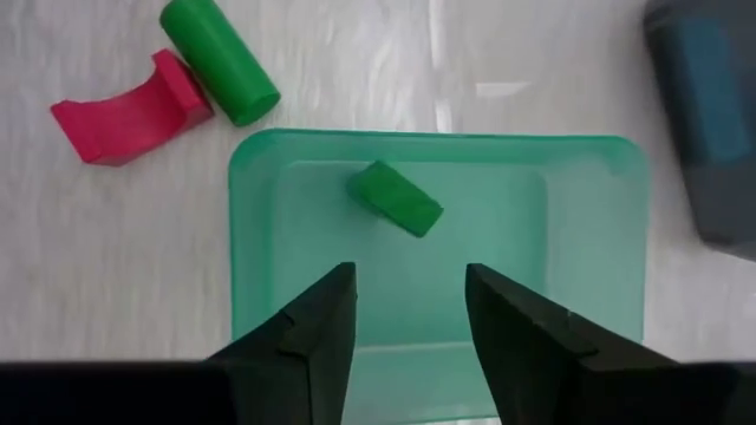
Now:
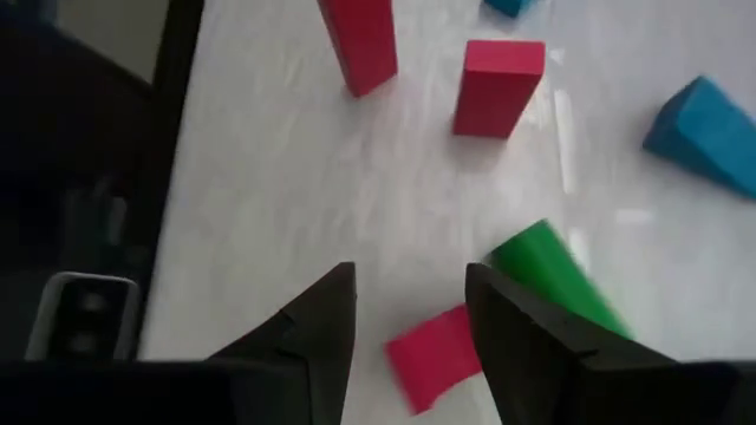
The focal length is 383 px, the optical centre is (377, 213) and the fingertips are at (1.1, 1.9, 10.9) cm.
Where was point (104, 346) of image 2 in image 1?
out of view
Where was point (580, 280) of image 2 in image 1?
[244, 49]
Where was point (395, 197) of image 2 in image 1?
out of view
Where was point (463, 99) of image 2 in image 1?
out of view
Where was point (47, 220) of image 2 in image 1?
out of view
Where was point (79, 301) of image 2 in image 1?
out of view
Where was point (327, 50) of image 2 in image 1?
out of view
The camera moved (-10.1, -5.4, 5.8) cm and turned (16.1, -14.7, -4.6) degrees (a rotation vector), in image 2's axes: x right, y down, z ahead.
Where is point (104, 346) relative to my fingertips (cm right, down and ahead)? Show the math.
Match in image 1: out of view, so can't triangulate
Depth: about 18.1 cm
Right of the camera: about -13.1 cm
Down from the camera: about 6.4 cm
Offset = (right, down, depth) - fingertips = (-13.1, 6.4, 18.1) - (1.1, 1.9, 10.9) = (-14.2, 4.5, 7.2) cm
Would the fingertips close on that exact spot? no
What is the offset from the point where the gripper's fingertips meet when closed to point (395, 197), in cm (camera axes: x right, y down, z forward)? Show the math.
Match in image 1: out of view, so can't triangulate
Depth: about 21.0 cm
Right of the camera = (x - centre x) * depth / focal length = (395 - 377) * 21.0 / 383 = 1.0 cm
Down from the camera = (y - centre y) * depth / focal length = (197 - 213) * 21.0 / 383 = -0.9 cm
Offset = (right, down, depth) - fingertips = (1.0, -0.9, 21.0) - (1.1, 1.9, 10.9) = (-0.1, -2.8, 10.1) cm
Would the fingertips close on that exact spot? no
